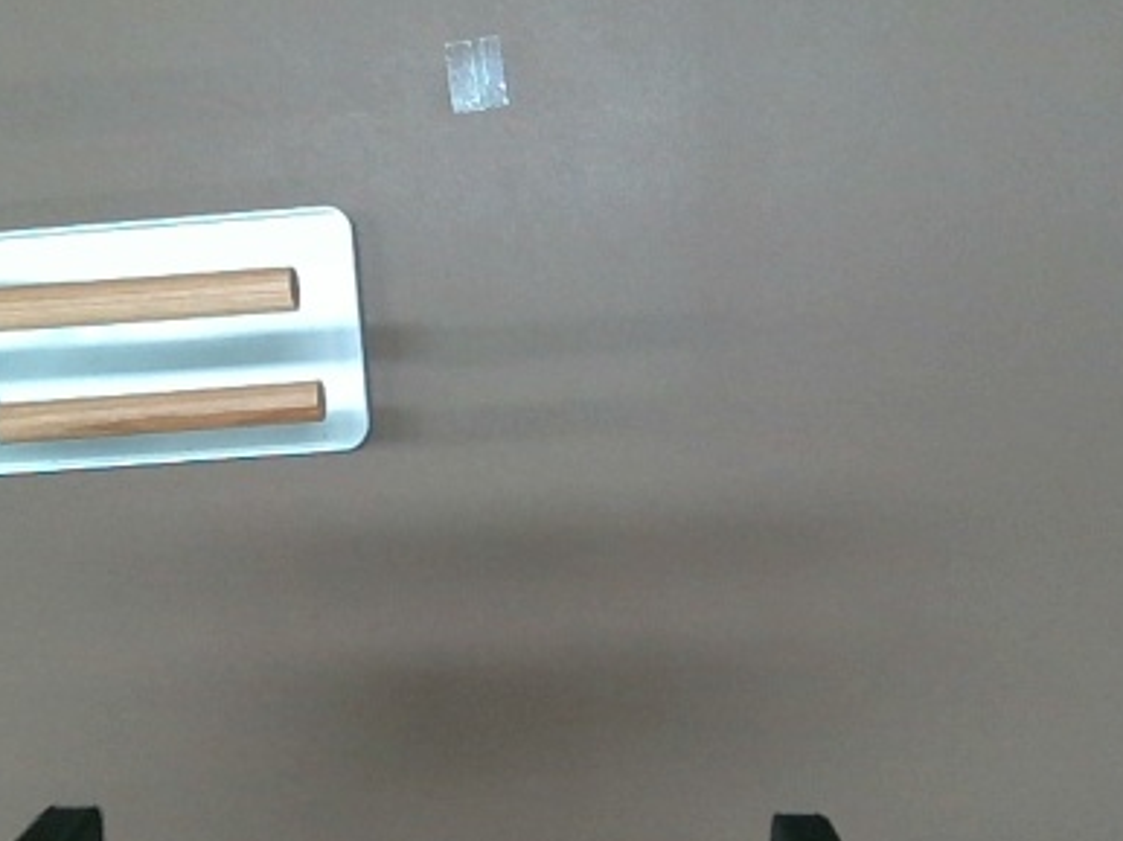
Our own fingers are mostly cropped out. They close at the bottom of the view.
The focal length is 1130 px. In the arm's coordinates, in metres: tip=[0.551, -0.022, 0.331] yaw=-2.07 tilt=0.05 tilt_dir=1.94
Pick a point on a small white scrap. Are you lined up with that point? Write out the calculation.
Small white scrap: pixel (475, 62)
Spot straight below the gripper: (515, 451)
Error right in the picture: about -0.013 m
Error up in the picture: about 0.168 m
Picture right, in the arm's axes = (cos(yaw), sin(yaw)) = (cos(-2.07), sin(-2.07)) = (-0.479, -0.878)
Picture up, in the arm's axes = (-sin(yaw), cos(yaw)) = (0.878, -0.479)
Move = error right * picture right + error up * picture up = -0.013 * (-0.479, -0.878) + 0.168 * (0.878, -0.479) = (0.154, -0.069) m
Goal = tip + move = (0.551, -0.022) + (0.154, -0.069) = (0.705, -0.091) m
Distance to move = sqrt(0.154^2 + (-0.069)^2) = 0.169 m
Lined up (within 0.02 m)? 0.169 >= 0.02, so no
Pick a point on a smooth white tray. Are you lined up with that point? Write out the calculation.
Smooth white tray: pixel (312, 344)
Spot straight below the gripper: (515, 451)
Error right in the picture: about -0.087 m
Error up in the picture: about 0.048 m
Picture right, in the arm's axes = (cos(yaw), sin(yaw)) = (cos(-2.07), sin(-2.07)) = (-0.479, -0.878)
Picture up, in the arm's axes = (-sin(yaw), cos(yaw)) = (0.878, -0.479)
Move = error right * picture right + error up * picture up = -0.087 * (-0.479, -0.878) + 0.048 * (0.878, -0.479) = (0.084, 0.053) m
Goal = tip + move = (0.551, -0.022) + (0.084, 0.053) = (0.635, 0.031) m
Distance to move = sqrt(0.084^2 + 0.053^2) = 0.099 m
Lined up (within 0.02 m)? 0.099 >= 0.02, so no
